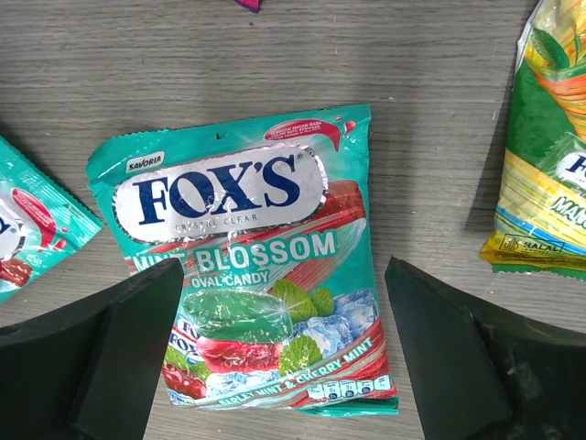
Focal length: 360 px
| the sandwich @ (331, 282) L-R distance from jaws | not found |
| green packet position in the image | (549, 156) |
